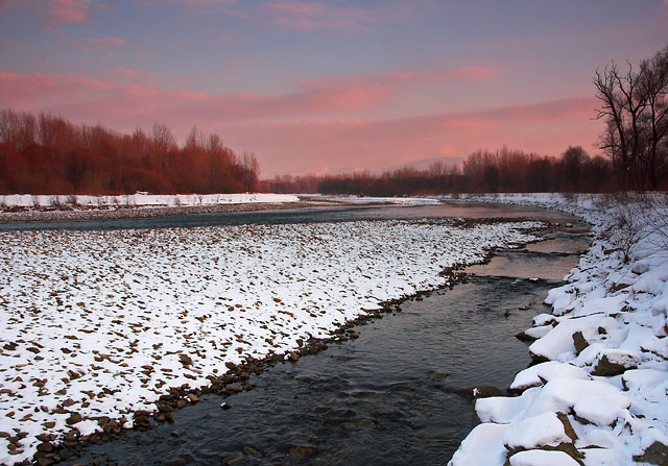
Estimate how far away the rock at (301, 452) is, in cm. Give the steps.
Opposite edges: (290, 451), (314, 451)
True span ≈ 36.2 cm
Apparent span = 314 - 290 = 24 px
Focal length ≈ 420 px
Depth = focal length × true span / apparent span = 420 × 36.2 / 24 = 633.5 cm
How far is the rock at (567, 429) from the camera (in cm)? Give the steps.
Opposite edges: (559, 411), (575, 442)
True span ≈ 41.7 cm
Apparent span = √((575 - 559)² + (442 - 411)²) = 35 px
Depth = focal length × true span / apparent span = 420 × 41.7 / 35 = 500.4 cm
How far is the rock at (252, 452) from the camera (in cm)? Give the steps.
Opposite edges: (242, 449), (262, 454)
True span ≈ 31.8 cm
Apparent span = √((262 - 242)² + (454 - 449)²) = 21 px
Depth = focal length × true span / apparent span = 420 × 31.8 / 21 = 636.0 cm
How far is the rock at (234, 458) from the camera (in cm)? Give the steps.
Opposite edges: (223, 463), (242, 454)
True span ≈ 32.0 cm
Apparent span = √((242 - 223)² + (463 - 454)²) = 21 px
Depth = focal length × true span / apparent span = 420 × 32.0 / 21 = 640.0 cm
